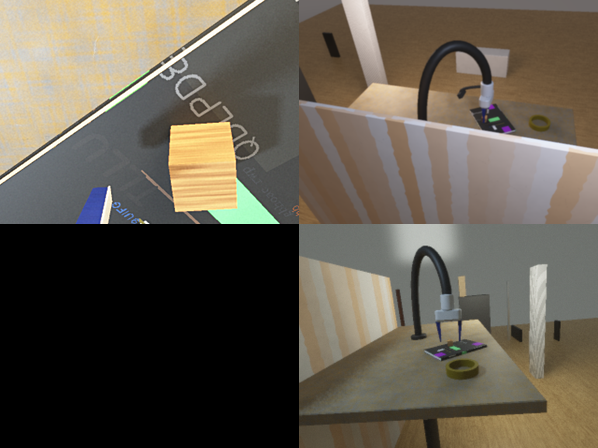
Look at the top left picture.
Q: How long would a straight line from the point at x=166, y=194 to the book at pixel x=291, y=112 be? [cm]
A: approx. 6.7cm
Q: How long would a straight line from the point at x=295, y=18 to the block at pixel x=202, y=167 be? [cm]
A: approx. 6.0cm
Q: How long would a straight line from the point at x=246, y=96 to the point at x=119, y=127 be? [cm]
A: approx. 5.2cm
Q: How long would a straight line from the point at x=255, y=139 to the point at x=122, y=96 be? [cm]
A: approx. 5.8cm
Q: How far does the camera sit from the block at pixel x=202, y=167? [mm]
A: approx. 139mm
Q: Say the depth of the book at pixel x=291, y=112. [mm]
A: approx. 151mm
